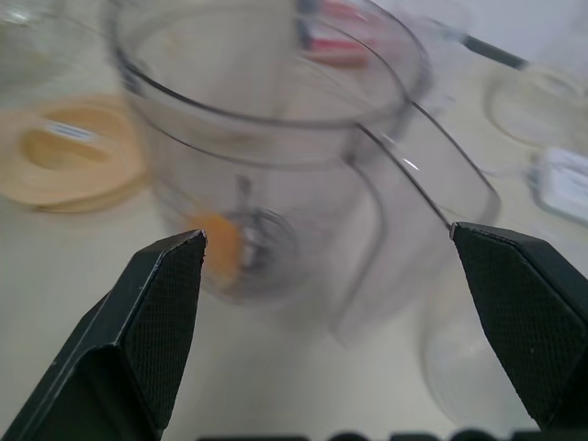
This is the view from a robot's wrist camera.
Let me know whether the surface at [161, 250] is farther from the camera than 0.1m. no
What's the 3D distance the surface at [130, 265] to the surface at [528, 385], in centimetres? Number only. 8.1
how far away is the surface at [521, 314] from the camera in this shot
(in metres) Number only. 0.071
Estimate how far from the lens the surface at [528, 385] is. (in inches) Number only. 2.7
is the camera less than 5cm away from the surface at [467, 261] no
